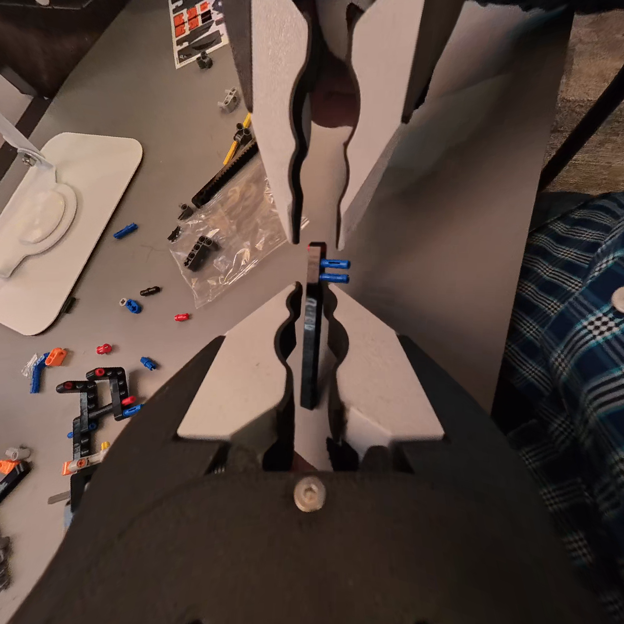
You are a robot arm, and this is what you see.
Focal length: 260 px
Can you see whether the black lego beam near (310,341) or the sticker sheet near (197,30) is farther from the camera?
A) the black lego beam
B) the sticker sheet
B)
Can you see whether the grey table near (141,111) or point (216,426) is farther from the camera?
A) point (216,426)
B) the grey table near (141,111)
B)
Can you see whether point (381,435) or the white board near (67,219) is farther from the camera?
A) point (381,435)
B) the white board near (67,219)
B)
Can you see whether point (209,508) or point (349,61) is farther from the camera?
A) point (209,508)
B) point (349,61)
B)
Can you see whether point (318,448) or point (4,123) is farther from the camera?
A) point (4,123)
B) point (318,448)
A)
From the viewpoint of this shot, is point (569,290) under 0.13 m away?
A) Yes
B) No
B)
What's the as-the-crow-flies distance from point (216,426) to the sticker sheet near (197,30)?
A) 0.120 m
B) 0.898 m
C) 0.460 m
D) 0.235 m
C)
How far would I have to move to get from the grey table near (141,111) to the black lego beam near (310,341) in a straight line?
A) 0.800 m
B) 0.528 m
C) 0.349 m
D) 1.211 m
C)
